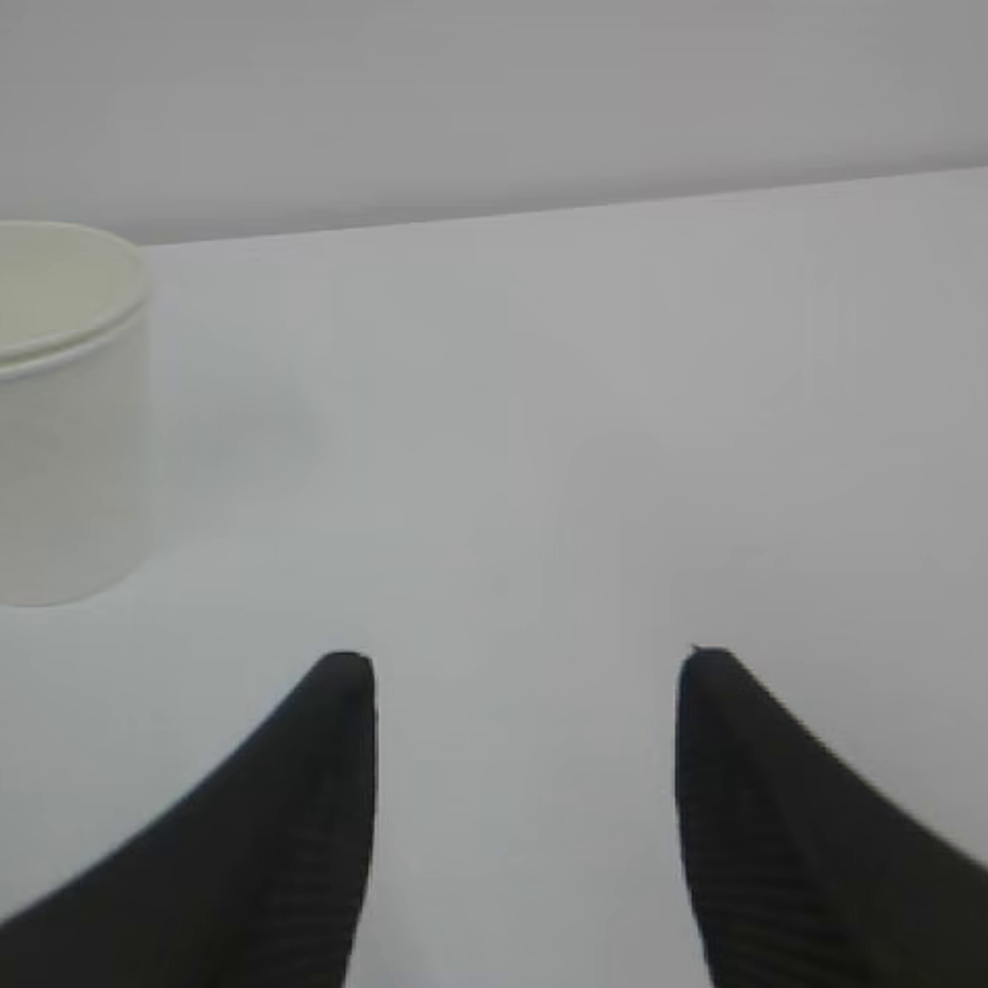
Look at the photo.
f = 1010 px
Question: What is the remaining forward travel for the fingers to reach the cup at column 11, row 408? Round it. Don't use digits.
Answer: five inches

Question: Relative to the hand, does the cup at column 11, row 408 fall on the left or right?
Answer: left

